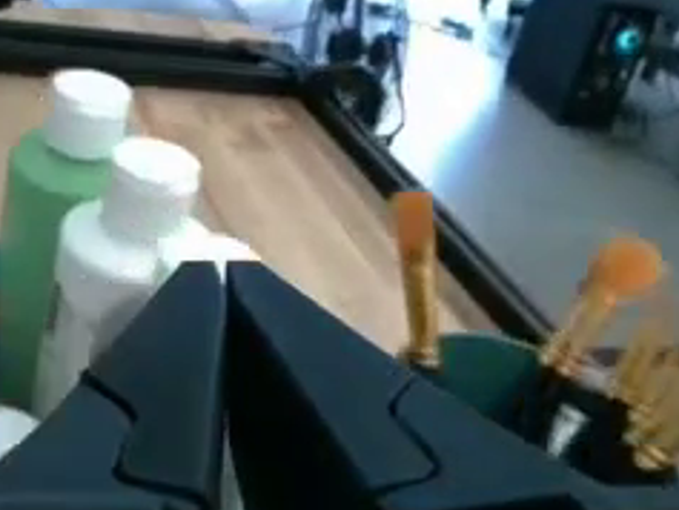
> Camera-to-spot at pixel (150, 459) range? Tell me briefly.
Its depth is about 6.3 cm.
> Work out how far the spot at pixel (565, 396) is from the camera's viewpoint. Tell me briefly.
32.1 cm or so.
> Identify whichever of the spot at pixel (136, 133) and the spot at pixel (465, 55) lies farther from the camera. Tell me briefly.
That's the spot at pixel (465, 55).
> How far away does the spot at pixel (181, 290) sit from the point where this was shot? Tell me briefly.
Close to 9.6 cm.
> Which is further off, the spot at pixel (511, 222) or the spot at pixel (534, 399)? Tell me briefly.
The spot at pixel (511, 222) is farther.
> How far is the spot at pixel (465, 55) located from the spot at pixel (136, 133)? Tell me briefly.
That's roughly 365.1 cm.
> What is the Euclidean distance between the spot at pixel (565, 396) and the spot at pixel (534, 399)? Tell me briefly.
Around 1.0 cm, point to point.
